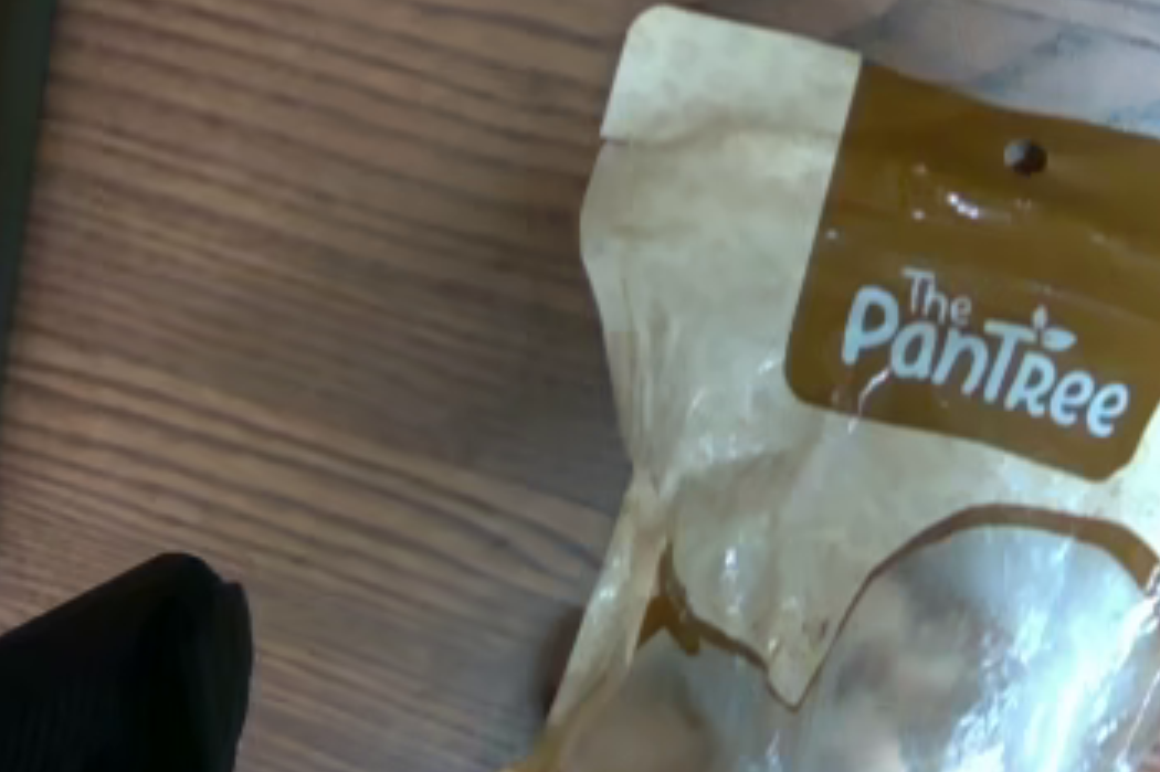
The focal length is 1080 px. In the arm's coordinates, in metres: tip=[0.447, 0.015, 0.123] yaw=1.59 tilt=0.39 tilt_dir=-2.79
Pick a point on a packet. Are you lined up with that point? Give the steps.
Packet: at (1009, 336)
Going straight down, the gripper lands at: (805, 396)
Error right in the picture ~ 0.034 m
Error up in the picture ~ 0.010 m
Picture right, in the arm's axes = (cos(yaw), sin(yaw)) = (cos(1.59), sin(1.59)) = (-0.019, 1.000)
Picture up, in the arm's axes = (-sin(yaw), cos(yaw)) = (-1.000, -0.019)
Move = error right * picture right + error up * picture up = 0.034 * (-0.019, 1.000) + 0.010 * (-1.000, -0.019) = (-0.011, 0.034) m
Target = tip + move = (0.447, 0.015) + (-0.011, 0.034) = (0.436, 0.049) m
Distance to move = sqrt((-0.011)**2 + 0.034**2) = 0.036 m
Lined up (within 0.02 m)? 0.036 >= 0.02, so no
